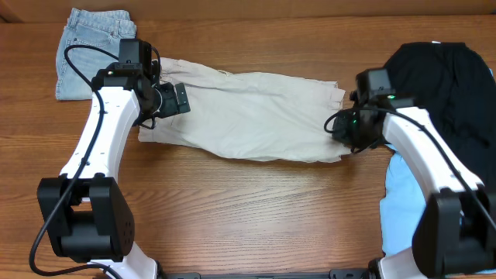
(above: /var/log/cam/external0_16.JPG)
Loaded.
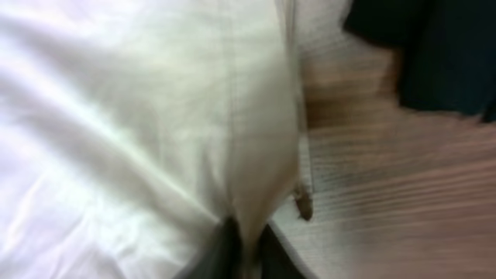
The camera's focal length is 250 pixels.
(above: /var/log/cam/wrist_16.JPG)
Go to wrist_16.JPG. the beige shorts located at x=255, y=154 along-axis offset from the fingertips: 7.4 centimetres
